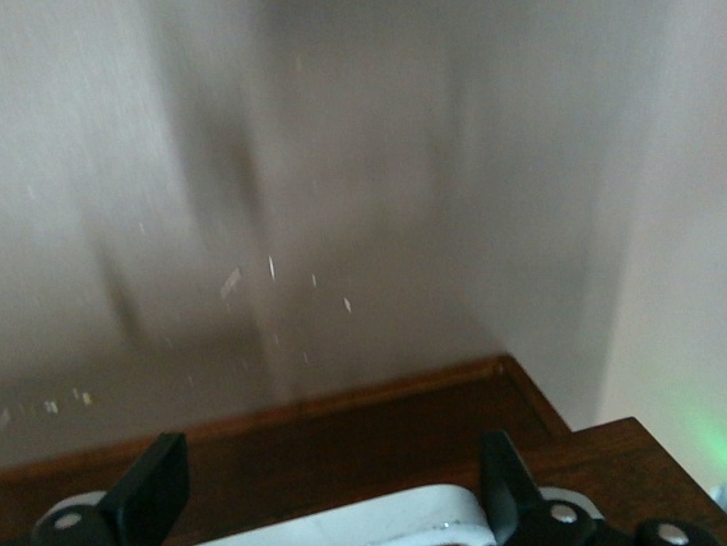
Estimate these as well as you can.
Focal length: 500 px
Seen from the camera, the point at (7, 352) lies at a depth of 248 mm.
Comparing how far the point at (398, 214) and the point at (338, 87) are from the camera, the nearer is the point at (338, 87).
Looking through the camera, the point at (521, 288) is about 303 mm away.
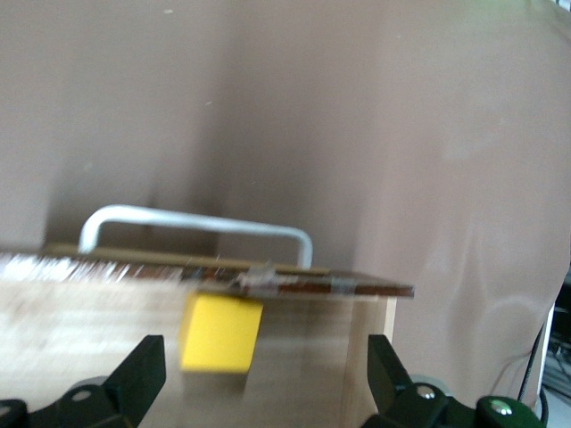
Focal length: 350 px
Seen from the camera, the point at (186, 55) lies at a depth of 386 mm.
Comparing how far the point at (118, 405) and the point at (252, 84) are from the camera, the nearer is the point at (118, 405).
Looking through the camera, the point at (290, 107) is about 435 mm away.
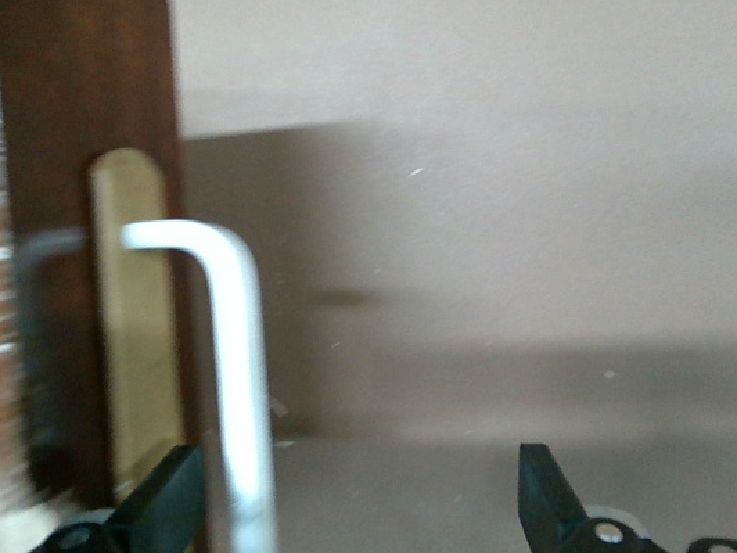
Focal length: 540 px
Seen from the camera, the point at (632, 434) lies at a depth of 270 mm.
Comparing how far the point at (18, 58) and the point at (438, 7) are from the camera, the nearer is the point at (18, 58).
Looking through the camera, the point at (723, 354) is about 258 mm away.
